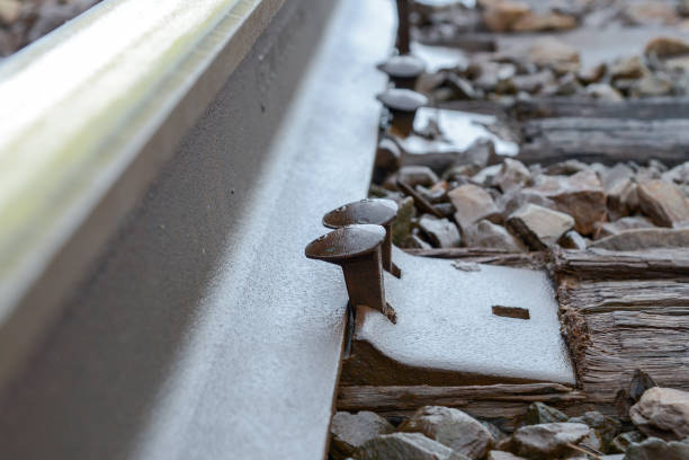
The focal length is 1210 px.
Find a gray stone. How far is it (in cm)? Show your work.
Pixel: (575, 197)
Edge pixels: (539, 176), (605, 215)
Span in the image = √((605 − 539)² + (215 − 176)²) = 77 px
Actual span ≈ 4.5 cm
Distance from the camera = focal length × actual span / span in the image = 1210 × 4.5 / 77 = 70.7 cm
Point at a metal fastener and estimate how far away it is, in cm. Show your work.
Pixel: (357, 263)
Edge pixels: (336, 230), (393, 323)
Span in the image = √((393 − 336)² + (323 − 230)²) = 109 px
Actual span ≈ 4.9 cm
Distance from the camera = focal length × actual span / span in the image = 1210 × 4.9 / 109 = 54.4 cm
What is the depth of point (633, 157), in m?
0.83
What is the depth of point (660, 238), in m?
0.66
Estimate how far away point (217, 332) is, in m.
0.54
